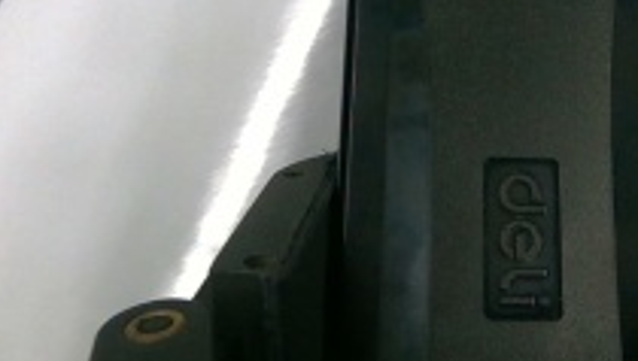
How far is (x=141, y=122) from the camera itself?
133mm

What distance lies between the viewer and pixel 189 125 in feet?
0.430

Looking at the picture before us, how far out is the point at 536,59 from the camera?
0.079m

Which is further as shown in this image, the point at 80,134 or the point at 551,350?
the point at 80,134

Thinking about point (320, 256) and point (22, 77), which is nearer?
point (320, 256)

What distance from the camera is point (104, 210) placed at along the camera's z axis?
0.430 ft

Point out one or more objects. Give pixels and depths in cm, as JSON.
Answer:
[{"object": "black Deli whiteboard eraser", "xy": [511, 195], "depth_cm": 7.7}]

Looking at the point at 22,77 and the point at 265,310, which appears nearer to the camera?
the point at 265,310

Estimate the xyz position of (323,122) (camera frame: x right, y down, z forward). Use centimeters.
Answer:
(0.1, -1.1, 12.5)

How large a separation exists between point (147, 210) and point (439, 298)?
7.0 cm

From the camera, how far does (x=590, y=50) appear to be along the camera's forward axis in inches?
3.09

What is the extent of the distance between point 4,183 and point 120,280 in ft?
0.099

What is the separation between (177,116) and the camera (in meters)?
0.132

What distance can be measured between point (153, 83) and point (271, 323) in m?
0.080

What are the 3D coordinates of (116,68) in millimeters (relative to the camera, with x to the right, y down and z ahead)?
(-38, -22, 137)

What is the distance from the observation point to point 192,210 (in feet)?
0.418

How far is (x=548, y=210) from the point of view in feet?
0.248

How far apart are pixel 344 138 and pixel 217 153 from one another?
51mm
